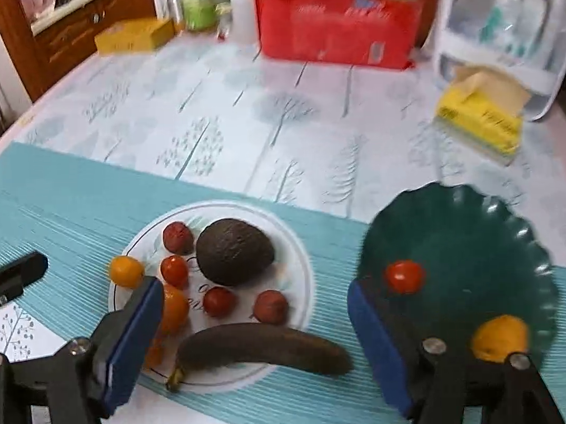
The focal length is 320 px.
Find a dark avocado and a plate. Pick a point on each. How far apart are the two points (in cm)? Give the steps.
Dark avocado: at (232, 250), depth ≈ 26.2 cm
Plate: at (290, 274), depth ≈ 30.1 cm
Offset across the image ≈ 6.1 cm
Depth offset = 30.1 - 26.2 = 3.9 cm
Total distance = √(offset across the image² + depth offset²) = √(6.1² + 3.9²) = 7.2 cm
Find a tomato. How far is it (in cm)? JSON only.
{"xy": [405, 276], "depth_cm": 25.6}
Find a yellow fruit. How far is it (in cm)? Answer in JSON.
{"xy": [504, 335], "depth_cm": 18.4}
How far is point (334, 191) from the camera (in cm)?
36.1
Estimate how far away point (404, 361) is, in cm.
6.8
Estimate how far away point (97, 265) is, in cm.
31.7
